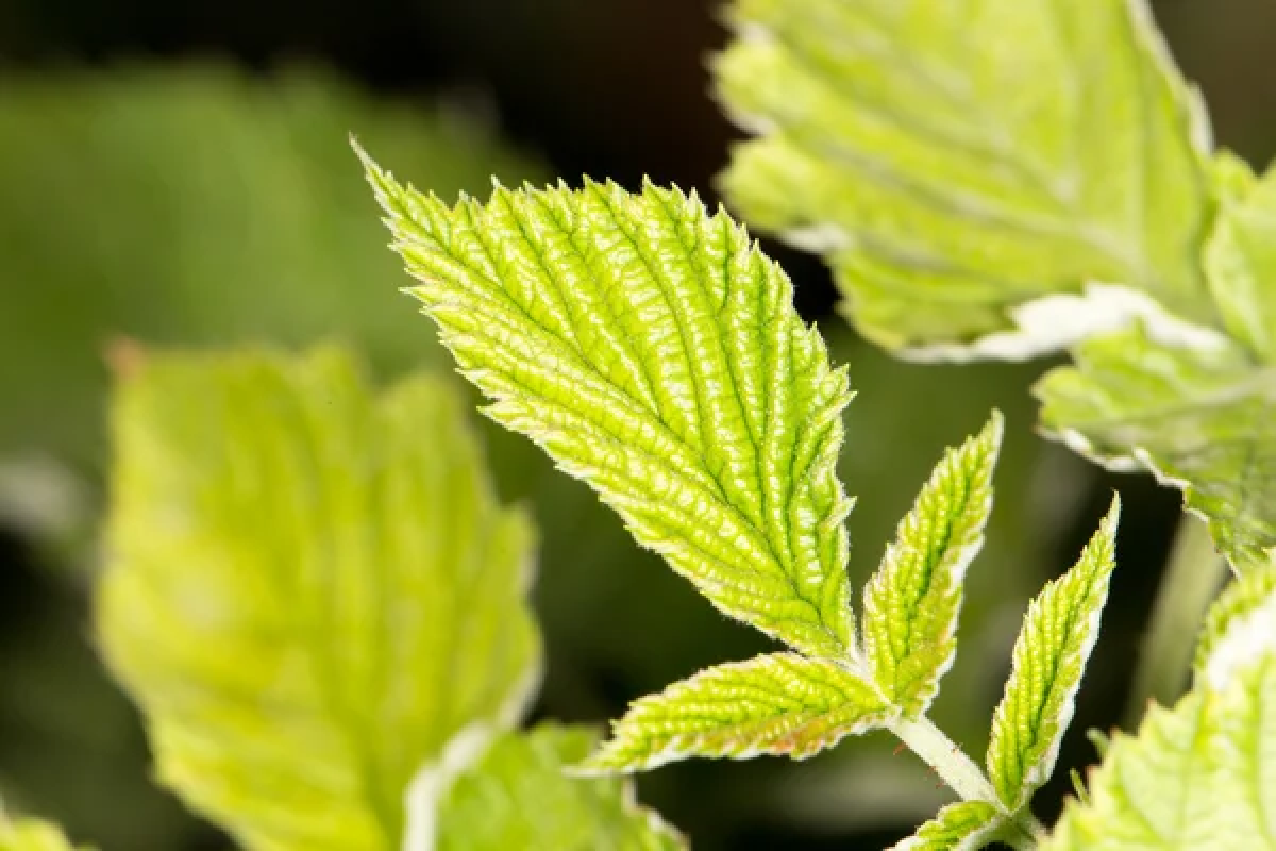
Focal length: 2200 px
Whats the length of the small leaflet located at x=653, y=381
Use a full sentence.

The longest measurement of the small leaflet located at x=653, y=381 is around 43 mm.

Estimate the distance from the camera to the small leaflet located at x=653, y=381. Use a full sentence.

The small leaflet located at x=653, y=381 appears at a camera distance of 135 mm.

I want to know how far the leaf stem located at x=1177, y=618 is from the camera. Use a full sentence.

Along the camera's viewing axis, the leaf stem located at x=1177, y=618 is 175 mm out.

